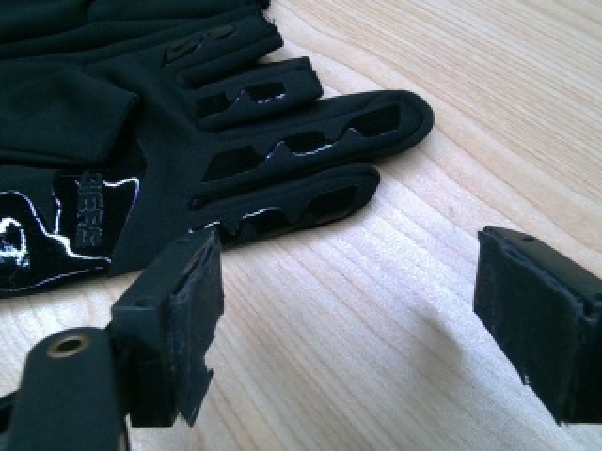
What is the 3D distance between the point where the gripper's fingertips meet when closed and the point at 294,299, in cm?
2.2

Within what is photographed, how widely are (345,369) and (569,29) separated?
175 mm

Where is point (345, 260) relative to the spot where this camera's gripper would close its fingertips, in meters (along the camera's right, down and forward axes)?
(0.001, 0.004, 0.013)

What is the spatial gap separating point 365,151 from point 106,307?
9.2cm

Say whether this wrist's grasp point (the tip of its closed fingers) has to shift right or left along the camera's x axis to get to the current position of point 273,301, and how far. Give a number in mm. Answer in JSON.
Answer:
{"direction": "left", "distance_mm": 20}

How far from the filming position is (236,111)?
0.137 meters

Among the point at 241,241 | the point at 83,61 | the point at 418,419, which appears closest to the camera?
the point at 418,419

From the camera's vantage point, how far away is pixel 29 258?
0.121 m

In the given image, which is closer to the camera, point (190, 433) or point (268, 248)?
point (190, 433)

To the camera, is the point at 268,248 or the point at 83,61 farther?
the point at 83,61

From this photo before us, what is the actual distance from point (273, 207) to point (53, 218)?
0.215 ft

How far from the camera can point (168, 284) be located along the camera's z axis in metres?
0.069

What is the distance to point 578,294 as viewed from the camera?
0.064 metres

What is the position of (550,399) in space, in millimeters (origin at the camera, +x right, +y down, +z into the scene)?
(44, 31, 71)

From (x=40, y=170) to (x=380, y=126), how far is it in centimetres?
10.9

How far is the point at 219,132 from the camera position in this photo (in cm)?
13.7

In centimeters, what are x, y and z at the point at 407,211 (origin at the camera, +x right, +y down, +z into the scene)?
(3.5, -0.5, 13.3)

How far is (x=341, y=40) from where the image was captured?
6.82 inches

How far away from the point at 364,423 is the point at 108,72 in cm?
14.4

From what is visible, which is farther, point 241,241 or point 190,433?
point 241,241

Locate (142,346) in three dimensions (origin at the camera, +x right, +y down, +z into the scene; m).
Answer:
(-0.025, 0.019, 0.064)

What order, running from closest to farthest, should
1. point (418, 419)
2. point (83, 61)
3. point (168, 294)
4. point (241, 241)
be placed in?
point (168, 294)
point (418, 419)
point (241, 241)
point (83, 61)

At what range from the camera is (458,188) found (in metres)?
0.136

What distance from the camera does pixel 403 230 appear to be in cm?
12.9

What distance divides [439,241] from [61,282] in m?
0.114

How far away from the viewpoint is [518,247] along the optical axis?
8.2 centimetres

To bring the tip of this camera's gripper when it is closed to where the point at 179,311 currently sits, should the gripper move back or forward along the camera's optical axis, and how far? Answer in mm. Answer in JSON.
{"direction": "back", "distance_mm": 44}
